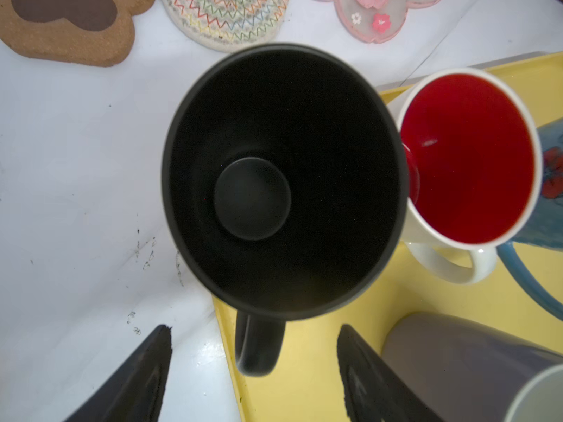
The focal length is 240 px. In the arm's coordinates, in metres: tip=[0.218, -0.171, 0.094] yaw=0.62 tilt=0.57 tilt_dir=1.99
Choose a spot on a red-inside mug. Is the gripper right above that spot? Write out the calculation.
Red-inside mug: at (468, 157)
Going straight down, the gripper lands at: (252, 342)
Error right in the image ~ 0.137 m
Error up in the image ~ 0.082 m
Image right, in the arm's axes = (cos(yaw), sin(yaw)) = (cos(0.62), sin(0.62)) = (0.814, 0.581)
Image up, in the arm's axes = (-sin(yaw), cos(yaw)) = (-0.581, 0.814)
Move = error right * image right + error up * image up = 0.137 * (0.814, 0.581) + 0.082 * (-0.581, 0.814) = (0.064, 0.146) m
Goal = tip + move = (0.218, -0.171) + (0.064, 0.146) = (0.282, -0.025) m
Length of the move = sqrt(0.064**2 + 0.146**2) = 0.159 m
Lined up (within 0.02 m)? 0.159 >= 0.02, so no
